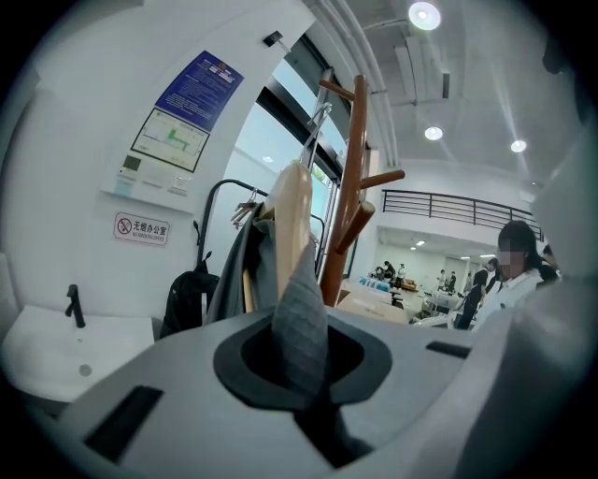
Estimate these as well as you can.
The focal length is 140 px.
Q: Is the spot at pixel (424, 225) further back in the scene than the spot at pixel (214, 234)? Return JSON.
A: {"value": true}
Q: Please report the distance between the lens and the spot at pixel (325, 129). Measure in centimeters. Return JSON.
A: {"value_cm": 177}
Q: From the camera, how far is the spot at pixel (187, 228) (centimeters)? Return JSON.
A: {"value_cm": 55}
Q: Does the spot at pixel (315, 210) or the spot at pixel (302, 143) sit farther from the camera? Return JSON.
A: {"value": "spot at pixel (315, 210)"}
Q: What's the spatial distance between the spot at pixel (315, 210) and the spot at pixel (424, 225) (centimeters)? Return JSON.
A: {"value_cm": 419}
